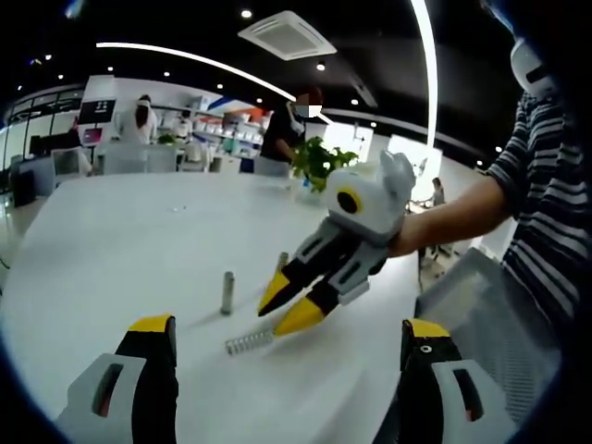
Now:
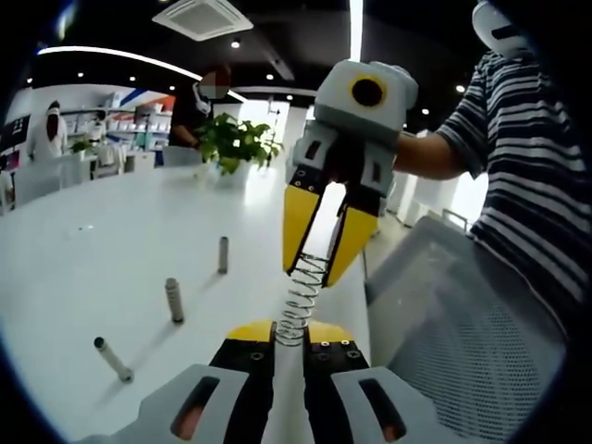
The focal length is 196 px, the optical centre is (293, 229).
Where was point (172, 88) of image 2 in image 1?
[259, 100]
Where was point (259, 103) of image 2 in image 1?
[344, 127]
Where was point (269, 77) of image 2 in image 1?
[354, 102]
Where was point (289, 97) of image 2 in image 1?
[373, 124]
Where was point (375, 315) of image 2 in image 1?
hidden
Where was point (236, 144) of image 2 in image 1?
[326, 166]
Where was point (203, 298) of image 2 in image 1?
hidden
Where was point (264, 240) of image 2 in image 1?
hidden
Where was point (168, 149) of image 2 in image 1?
[259, 159]
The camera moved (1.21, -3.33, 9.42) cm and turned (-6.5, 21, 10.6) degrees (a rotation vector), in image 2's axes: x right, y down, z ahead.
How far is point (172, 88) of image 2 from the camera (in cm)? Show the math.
Same point in image 1: (259, 100)
Lens distortion: too large to triangulate
Depth by eye ≈ 323.5 cm
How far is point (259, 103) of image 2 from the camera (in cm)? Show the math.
Same point in image 1: (344, 127)
Lens distortion: too large to triangulate
Depth by eye ≈ 458.1 cm
